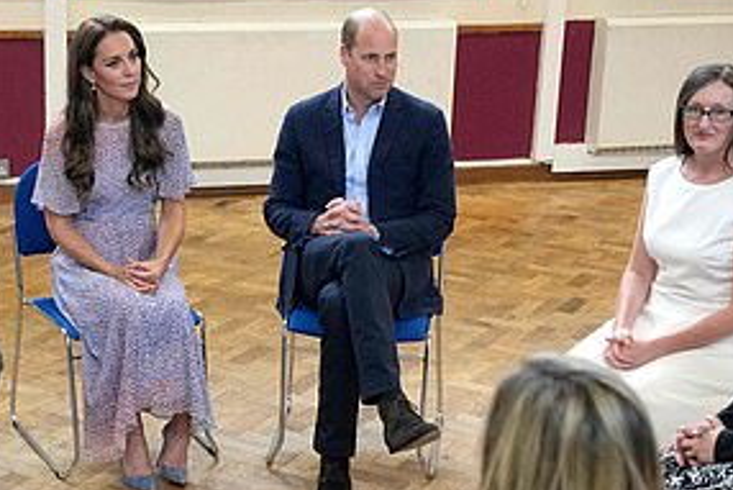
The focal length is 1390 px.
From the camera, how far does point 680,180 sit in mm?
3782

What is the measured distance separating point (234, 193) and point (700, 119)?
4109 millimetres

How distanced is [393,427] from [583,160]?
446cm

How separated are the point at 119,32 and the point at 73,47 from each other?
0.48ft

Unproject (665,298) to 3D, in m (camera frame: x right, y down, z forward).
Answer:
(0.80, 0.15, 3.82)

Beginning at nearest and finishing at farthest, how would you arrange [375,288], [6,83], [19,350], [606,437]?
1. [606,437]
2. [375,288]
3. [19,350]
4. [6,83]

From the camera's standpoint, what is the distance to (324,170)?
4.20m

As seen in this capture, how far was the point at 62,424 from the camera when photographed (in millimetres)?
4431

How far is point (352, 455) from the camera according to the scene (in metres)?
3.99

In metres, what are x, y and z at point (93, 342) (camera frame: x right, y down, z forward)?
(-0.78, 0.28, 3.94)

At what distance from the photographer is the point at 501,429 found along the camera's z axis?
5.00 feet

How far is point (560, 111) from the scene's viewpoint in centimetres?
801

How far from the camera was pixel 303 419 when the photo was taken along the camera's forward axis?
4.56m

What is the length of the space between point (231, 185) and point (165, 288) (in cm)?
345

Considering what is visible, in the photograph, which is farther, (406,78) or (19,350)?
(406,78)

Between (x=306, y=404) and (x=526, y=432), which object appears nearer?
(x=526, y=432)

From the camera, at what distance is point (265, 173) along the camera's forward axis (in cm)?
754

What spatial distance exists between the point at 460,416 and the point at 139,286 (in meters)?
1.24

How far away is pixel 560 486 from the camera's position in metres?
1.47

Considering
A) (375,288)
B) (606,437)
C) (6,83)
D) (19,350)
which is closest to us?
(606,437)

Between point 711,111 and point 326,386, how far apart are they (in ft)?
4.18

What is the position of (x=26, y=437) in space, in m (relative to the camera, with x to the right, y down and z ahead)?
(-1.06, 0.60, 4.25)

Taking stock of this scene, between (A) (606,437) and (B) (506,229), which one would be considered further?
(B) (506,229)
